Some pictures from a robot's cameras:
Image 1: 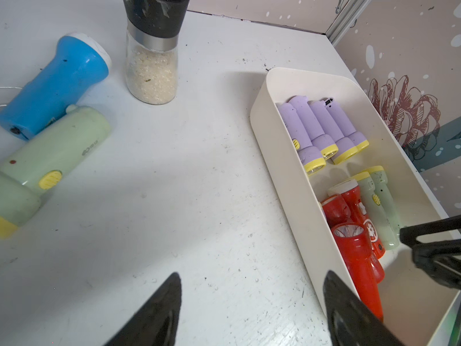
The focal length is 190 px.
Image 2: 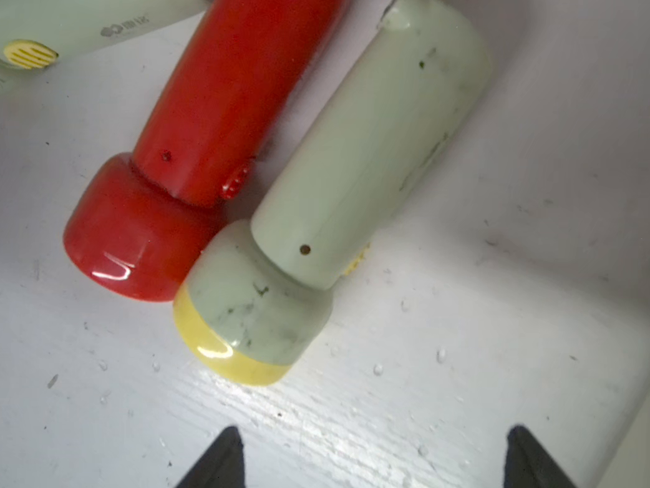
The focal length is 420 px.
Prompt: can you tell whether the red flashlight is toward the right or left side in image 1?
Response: right

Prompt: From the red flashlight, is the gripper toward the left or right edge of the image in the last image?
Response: right

